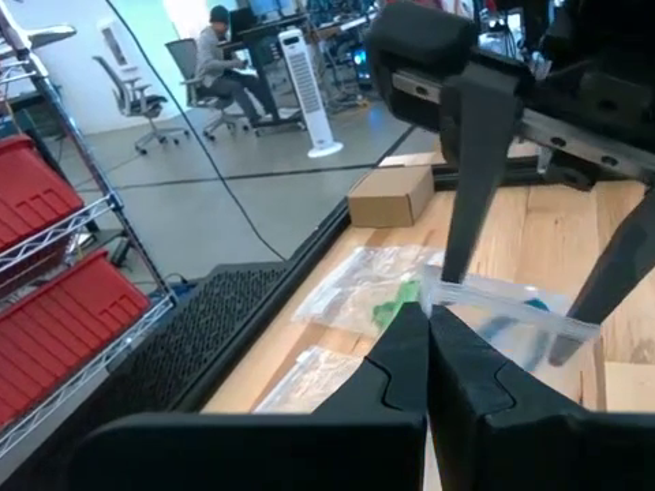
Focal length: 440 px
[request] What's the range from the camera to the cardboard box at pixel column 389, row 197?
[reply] 64.5cm
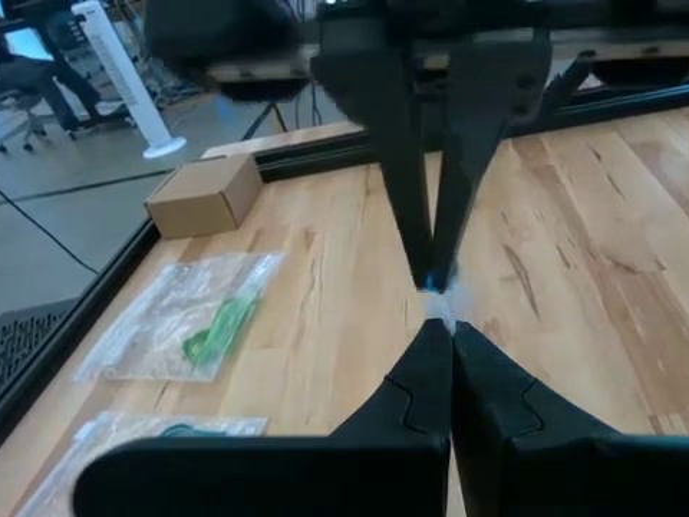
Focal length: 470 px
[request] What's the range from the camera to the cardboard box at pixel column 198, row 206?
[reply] 54.8cm
